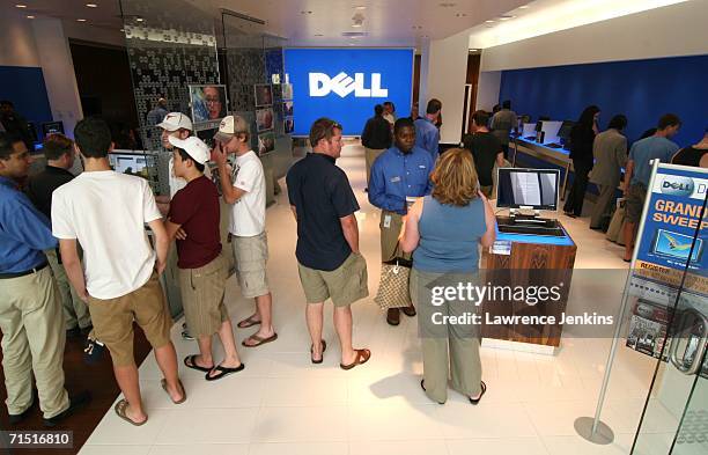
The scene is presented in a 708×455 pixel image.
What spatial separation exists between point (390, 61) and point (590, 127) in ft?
16.7

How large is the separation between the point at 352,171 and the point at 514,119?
3.70 m

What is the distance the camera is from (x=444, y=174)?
223cm

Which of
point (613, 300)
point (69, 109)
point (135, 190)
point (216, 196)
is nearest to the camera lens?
point (135, 190)

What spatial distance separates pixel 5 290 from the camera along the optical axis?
2199 mm

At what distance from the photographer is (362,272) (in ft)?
9.32

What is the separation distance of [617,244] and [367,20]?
4502 mm

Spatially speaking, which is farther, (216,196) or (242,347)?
(242,347)

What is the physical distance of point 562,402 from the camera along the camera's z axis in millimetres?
2672

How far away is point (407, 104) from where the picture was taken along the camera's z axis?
33.3 feet

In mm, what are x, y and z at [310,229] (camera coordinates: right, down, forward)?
(-275, 15, 2660)

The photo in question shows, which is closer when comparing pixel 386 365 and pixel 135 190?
pixel 135 190

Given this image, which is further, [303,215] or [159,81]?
[159,81]

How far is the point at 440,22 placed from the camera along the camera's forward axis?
6258mm

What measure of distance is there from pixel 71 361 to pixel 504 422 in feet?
9.85

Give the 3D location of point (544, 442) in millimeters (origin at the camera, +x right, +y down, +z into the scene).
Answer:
(1073, 1213, 2365)

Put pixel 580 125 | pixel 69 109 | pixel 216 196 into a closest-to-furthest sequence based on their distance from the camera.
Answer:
pixel 216 196, pixel 580 125, pixel 69 109

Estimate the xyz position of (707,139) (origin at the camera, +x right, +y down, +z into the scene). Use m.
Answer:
(3.38, -0.84, 4.02)

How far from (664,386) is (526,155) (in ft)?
27.6

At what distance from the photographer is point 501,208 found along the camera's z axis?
3270 mm

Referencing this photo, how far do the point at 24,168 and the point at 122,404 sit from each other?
149cm

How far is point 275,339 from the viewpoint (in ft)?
10.9

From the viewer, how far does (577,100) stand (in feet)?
27.1
